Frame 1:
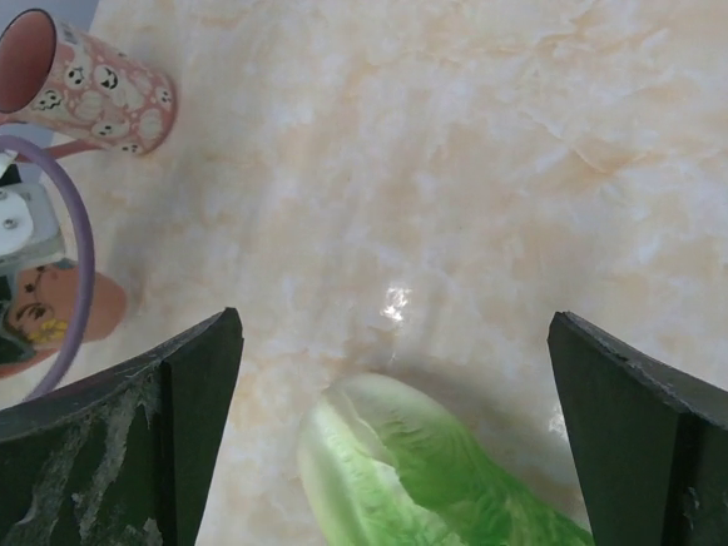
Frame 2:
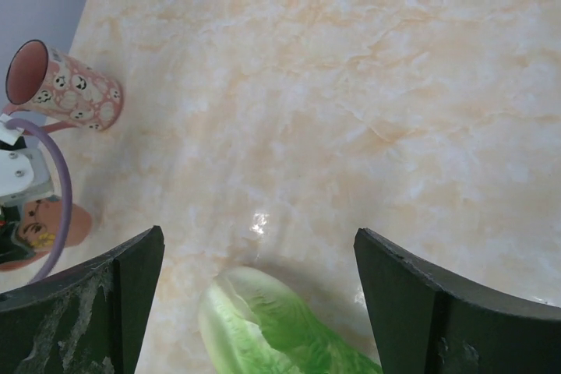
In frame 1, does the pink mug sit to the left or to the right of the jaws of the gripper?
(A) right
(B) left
B

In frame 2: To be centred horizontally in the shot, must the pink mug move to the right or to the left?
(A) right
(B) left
A

